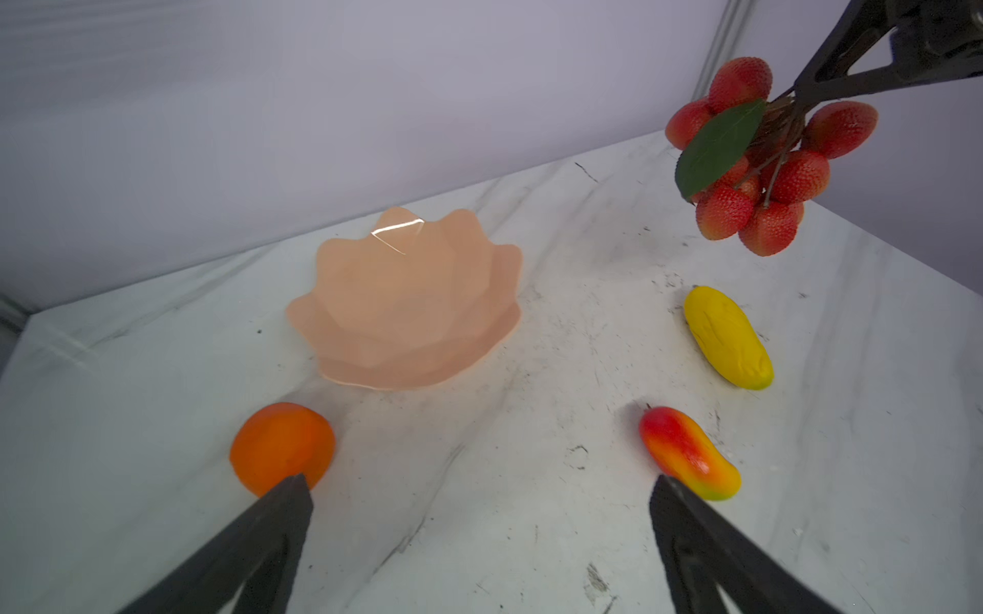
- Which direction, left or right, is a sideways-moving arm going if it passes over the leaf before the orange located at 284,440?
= left
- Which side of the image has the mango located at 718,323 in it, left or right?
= right
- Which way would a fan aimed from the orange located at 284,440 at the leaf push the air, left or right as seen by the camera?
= right
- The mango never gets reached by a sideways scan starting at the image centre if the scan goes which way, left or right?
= left
